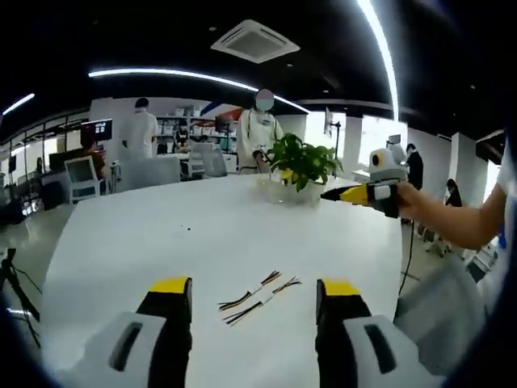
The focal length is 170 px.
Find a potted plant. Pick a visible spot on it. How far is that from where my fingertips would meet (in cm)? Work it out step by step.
Where the fingertips would meet: at (252, 267), depth ≈ 12.4 cm
Potted plant: at (304, 165), depth ≈ 74.3 cm
Ahead = object depth − fingertip depth = 74.3 − 12.4 = 61.9 cm
Right of the fingertips ≈ 22.1 cm
Down from the fingertips ≈ -21.7 cm
Straight-line distance = √(ahead² + right² + down²) = √(61.9² + 22.1² + (-21.7)²) = 69.2 cm
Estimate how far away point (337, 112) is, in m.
5.047
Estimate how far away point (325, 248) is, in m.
0.462
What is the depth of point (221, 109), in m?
5.312
